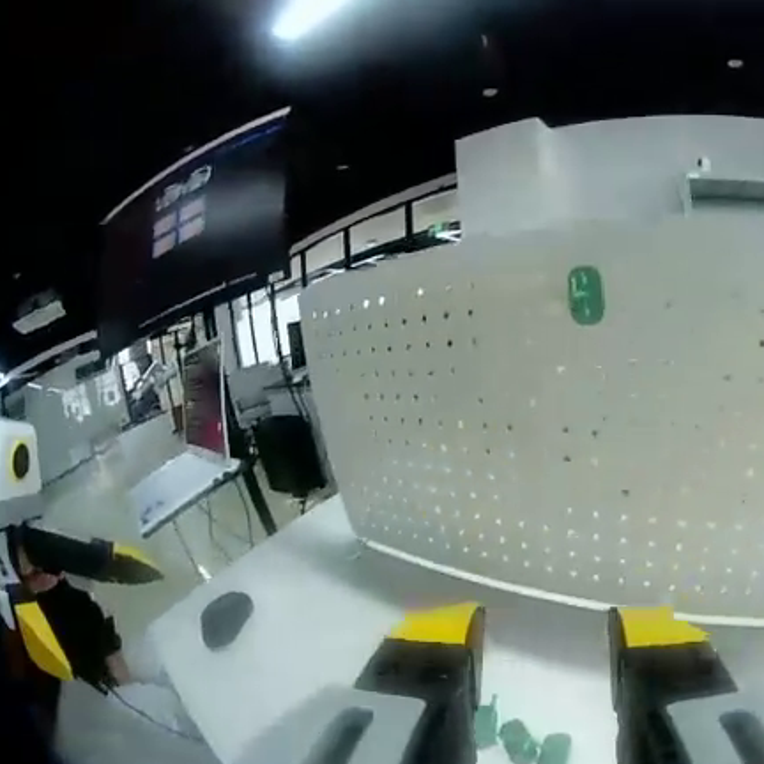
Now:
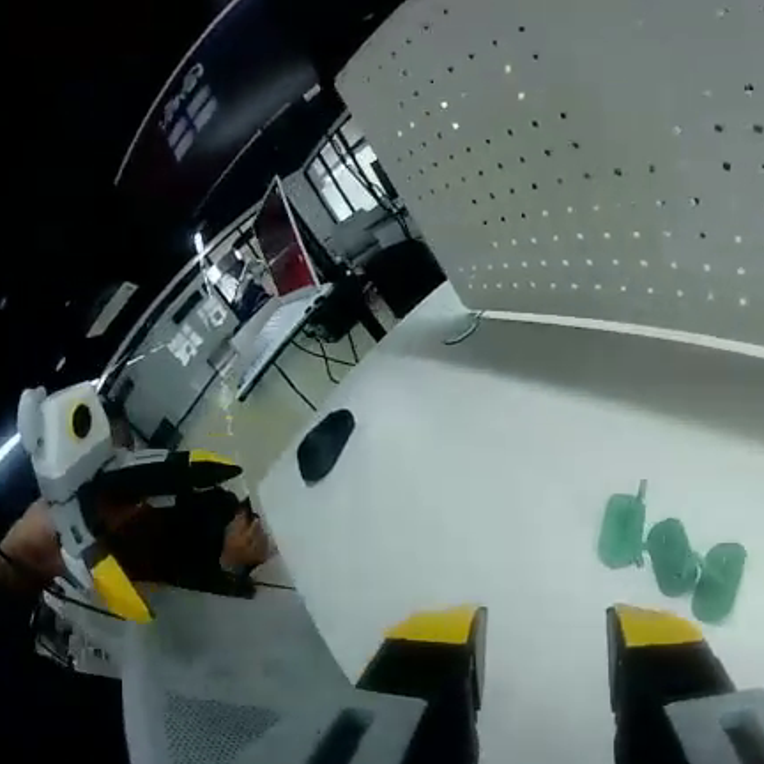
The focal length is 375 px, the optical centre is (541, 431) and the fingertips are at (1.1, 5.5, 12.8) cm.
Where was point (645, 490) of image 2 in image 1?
[496, 701]
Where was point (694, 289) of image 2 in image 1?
[534, 557]
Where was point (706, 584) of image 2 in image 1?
[544, 758]
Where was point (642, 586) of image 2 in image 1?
[498, 760]
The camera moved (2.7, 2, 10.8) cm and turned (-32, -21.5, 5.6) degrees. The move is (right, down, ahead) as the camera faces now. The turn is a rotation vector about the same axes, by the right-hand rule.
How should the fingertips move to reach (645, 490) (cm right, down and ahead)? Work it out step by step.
In image 1: (496, 701)
Lens distortion: too large to triangulate
Depth by eye ≈ 22.9 cm
Right of the camera ≈ 6.6 cm
Down from the camera ≈ 3.7 cm
Offset = (right, down, depth) - fingertips = (6.6, 3.7, 22.9) - (1.1, 5.5, 12.8) = (5.5, -1.8, 10.1) cm
Between the fingers? no
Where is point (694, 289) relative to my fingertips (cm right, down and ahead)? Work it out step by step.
In image 1: (534, 557)
Lens distortion: too large to triangulate
Depth by eye ≈ 25.2 cm
Right of the camera ≈ 11.6 cm
Down from the camera ≈ -10.8 cm
Offset = (right, down, depth) - fingertips = (11.6, -10.8, 25.2) - (1.1, 5.5, 12.8) = (10.5, -16.3, 12.4) cm
Between the fingers? no
